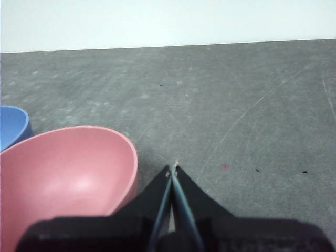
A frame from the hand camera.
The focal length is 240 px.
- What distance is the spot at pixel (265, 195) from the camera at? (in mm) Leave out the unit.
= 253
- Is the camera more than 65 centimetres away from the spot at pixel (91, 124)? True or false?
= False.
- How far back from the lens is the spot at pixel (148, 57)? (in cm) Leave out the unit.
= 67
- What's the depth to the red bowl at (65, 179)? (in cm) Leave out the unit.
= 25
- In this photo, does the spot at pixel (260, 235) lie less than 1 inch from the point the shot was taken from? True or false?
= False.
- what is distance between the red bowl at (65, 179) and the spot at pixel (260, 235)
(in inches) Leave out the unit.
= 9
